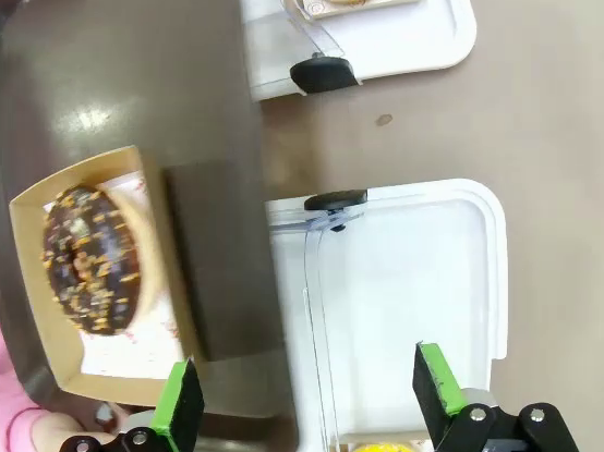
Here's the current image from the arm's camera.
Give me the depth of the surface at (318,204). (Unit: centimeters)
around 33.5 cm

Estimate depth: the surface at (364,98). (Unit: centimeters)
around 37.9 cm

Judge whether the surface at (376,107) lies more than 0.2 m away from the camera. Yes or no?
yes

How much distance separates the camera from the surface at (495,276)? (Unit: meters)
around 0.339 m

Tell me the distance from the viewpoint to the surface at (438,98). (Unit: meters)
around 0.359 m

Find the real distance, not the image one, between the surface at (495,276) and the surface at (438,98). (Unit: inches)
around 7.1 in

